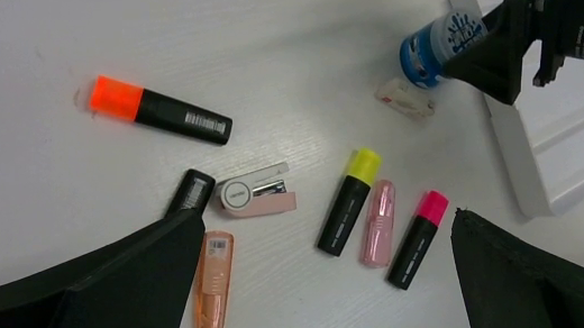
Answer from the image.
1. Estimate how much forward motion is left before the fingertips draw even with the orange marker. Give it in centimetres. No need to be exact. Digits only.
17
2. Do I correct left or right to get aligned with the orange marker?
left
